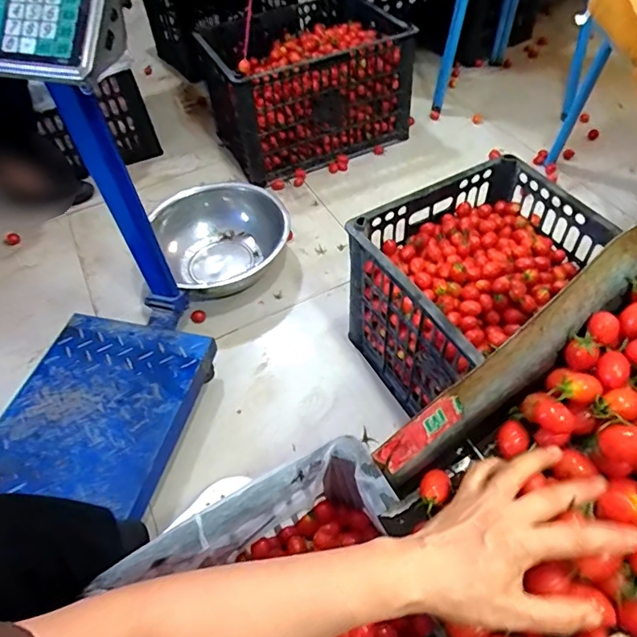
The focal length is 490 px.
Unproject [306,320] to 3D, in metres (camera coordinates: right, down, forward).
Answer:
(-0.024, 0.004, 1.003)

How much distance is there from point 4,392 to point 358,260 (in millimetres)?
712

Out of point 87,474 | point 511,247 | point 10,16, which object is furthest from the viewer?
point 511,247

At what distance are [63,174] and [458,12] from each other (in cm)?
111.6

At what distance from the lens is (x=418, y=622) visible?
49.7 cm

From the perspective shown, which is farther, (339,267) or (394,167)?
(394,167)

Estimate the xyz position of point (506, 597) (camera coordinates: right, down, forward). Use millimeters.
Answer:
(121, 180, 317)

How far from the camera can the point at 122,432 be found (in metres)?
0.768

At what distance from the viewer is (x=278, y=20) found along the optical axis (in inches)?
62.04

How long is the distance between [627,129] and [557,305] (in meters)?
1.274

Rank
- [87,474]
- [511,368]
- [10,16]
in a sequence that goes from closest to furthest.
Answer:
[511,368] → [10,16] → [87,474]

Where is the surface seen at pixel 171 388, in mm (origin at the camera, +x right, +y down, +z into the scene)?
(-240, 115, 805)

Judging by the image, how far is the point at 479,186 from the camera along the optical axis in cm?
85.9

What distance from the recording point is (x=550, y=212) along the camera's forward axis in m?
0.809

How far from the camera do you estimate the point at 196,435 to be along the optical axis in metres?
0.872

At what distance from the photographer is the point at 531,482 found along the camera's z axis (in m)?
0.367

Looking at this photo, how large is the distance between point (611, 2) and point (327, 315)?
2.465 ft

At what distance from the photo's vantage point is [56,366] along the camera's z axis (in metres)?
0.841

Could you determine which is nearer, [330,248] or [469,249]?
[469,249]

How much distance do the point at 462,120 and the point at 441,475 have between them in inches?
52.06

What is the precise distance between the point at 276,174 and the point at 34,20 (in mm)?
766

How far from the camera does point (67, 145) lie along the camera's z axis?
1191 mm

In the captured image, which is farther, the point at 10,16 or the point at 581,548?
the point at 10,16
